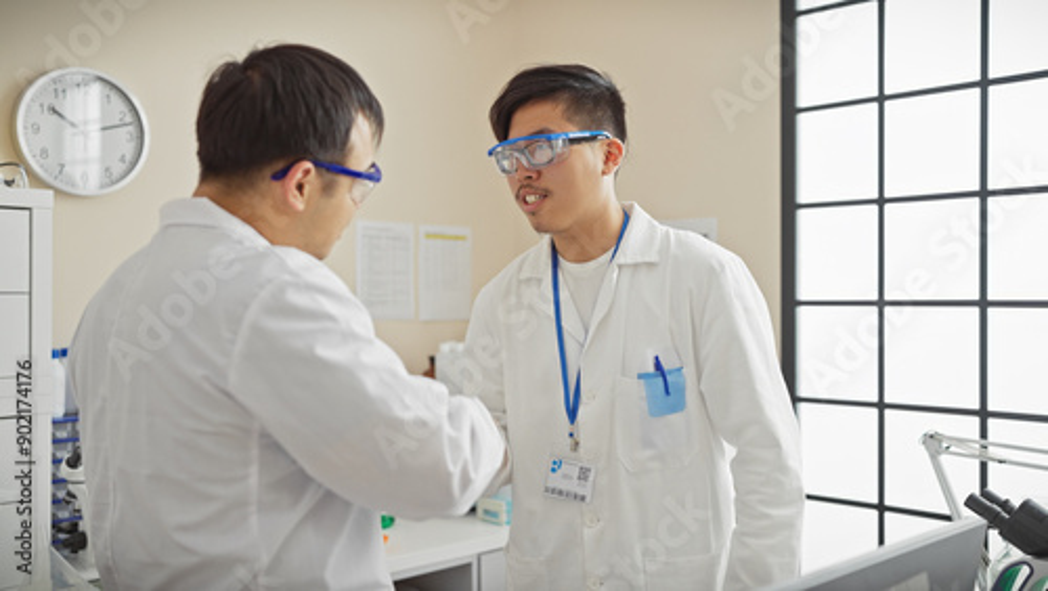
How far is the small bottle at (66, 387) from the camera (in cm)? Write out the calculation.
Edge pixels: (64, 347), (66, 416)
True size ~ 20.2 cm
Size in pixels = sqrt((66 - 64)**2 + (416 - 347)**2) = 69 px
Focal length ~ 850 px
Depth = focal length * true size / size in pixels = 850 * 20.2 / 69 = 248.8 cm
